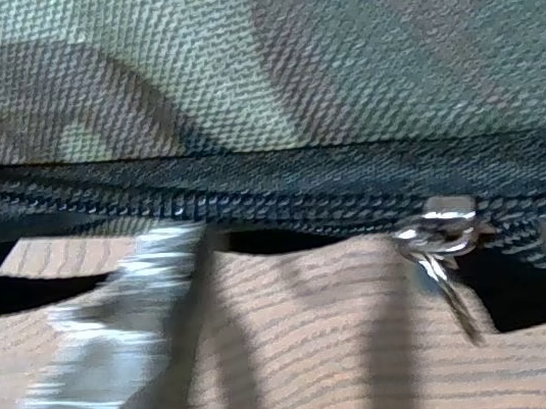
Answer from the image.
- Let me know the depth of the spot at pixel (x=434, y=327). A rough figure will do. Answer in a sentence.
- The spot at pixel (x=434, y=327) lies at roughly 26cm from the camera.
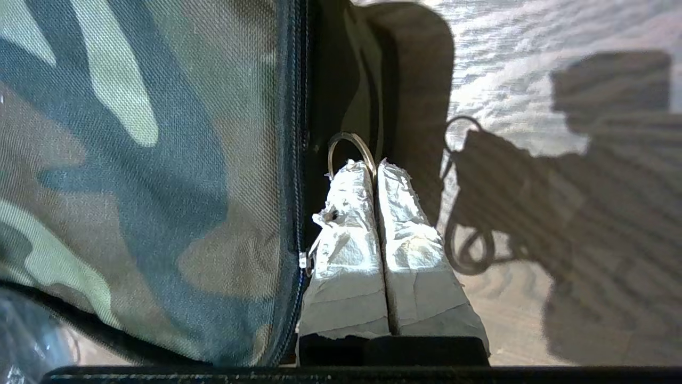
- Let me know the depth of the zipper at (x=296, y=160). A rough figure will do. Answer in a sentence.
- The zipper at (x=296, y=160) lies at roughly 12cm from the camera.
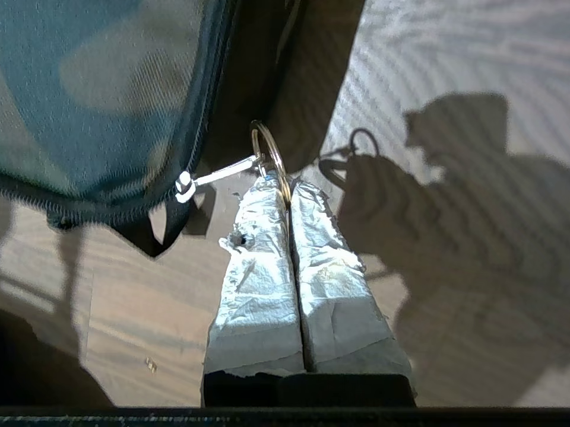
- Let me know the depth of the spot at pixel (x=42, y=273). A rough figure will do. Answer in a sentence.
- The spot at pixel (x=42, y=273) lies at roughly 37cm from the camera.
